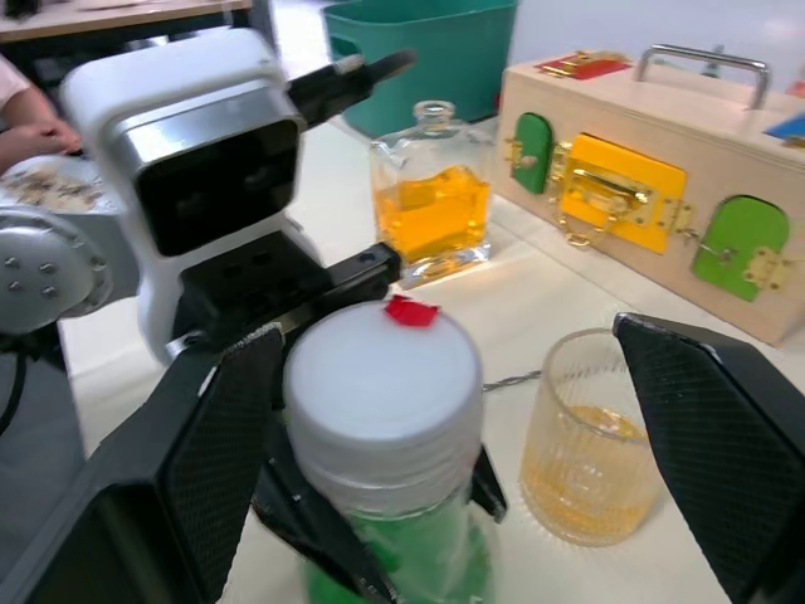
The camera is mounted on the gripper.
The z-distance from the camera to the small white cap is 9.9 centimetres.
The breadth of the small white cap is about 4.2 centimetres.
